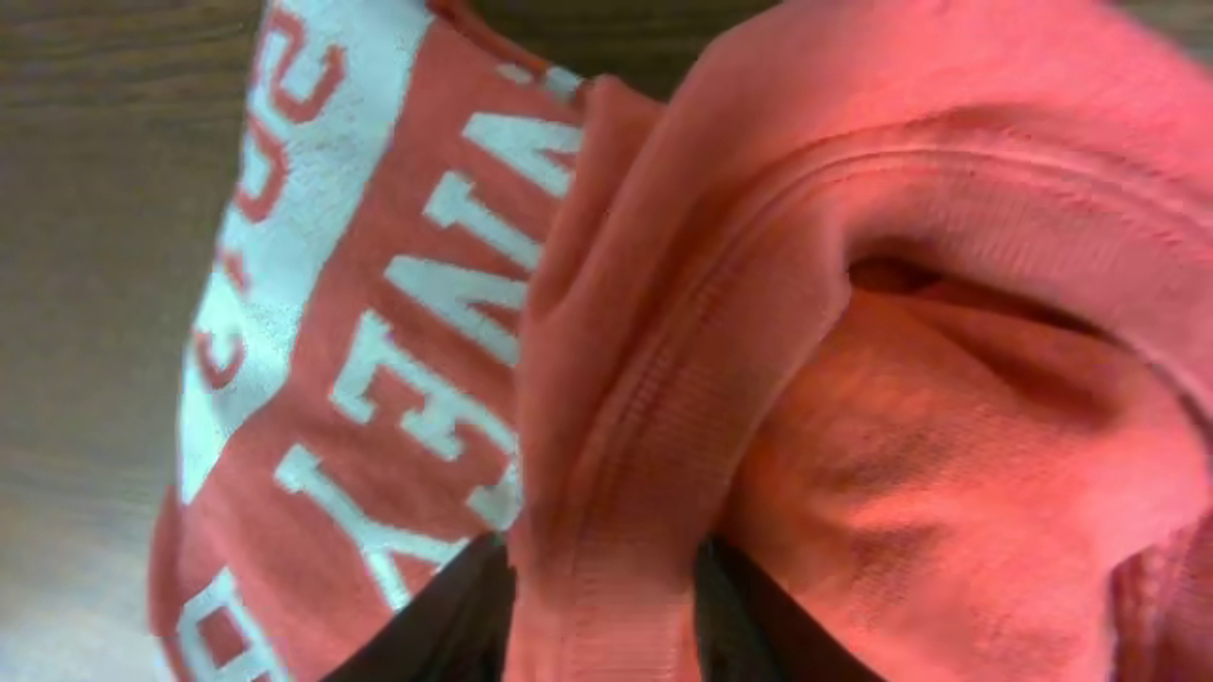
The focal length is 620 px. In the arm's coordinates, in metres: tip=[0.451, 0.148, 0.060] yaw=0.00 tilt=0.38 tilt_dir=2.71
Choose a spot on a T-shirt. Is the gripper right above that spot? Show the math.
T-shirt: at (793, 309)
Going straight down, the gripper lands at: (599, 565)
Error right in the picture ≈ 0.025 m
Error up in the picture ≈ 0.040 m
Picture right, in the arm's axes = (cos(yaw), sin(yaw)) = (cos(0.00), sin(0.00)) = (1.000, 0.000)
Picture up, in the arm's axes = (-sin(yaw), cos(yaw)) = (0.000, 1.000)
Move = error right × picture right + error up × picture up = 0.025 × (1.000, 0.000) + 0.040 × (0.000, 1.000) = (0.025, 0.040) m
Goal = tip + move = (0.451, 0.148) + (0.025, 0.040) = (0.476, 0.188) m
Distance to move = √(0.025² + 0.040²) = 0.047 m
Lined up (within 0.02 m)? 0.047 ≥ 0.02, so no
